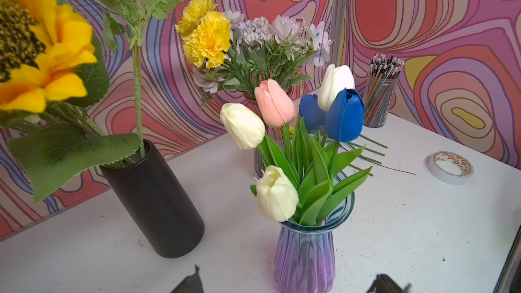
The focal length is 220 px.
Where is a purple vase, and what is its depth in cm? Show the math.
Position in the image: (304, 272)
Opposite edges: (279, 237), (333, 251)
Span in pixels = sqrt((333 - 279)^2 + (251 - 237)^2) = 56 px
Physical span: about 7.6 cm
Distance = focal length * physical span / span in pixels = 220 * 7.6 / 56 = 29.9 cm
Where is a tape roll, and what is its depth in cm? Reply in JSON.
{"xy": [450, 157], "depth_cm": 56.5}
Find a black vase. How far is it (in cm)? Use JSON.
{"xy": [149, 189], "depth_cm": 31.7}
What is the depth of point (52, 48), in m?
0.091
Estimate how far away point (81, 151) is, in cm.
14.8
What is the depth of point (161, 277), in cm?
39.5
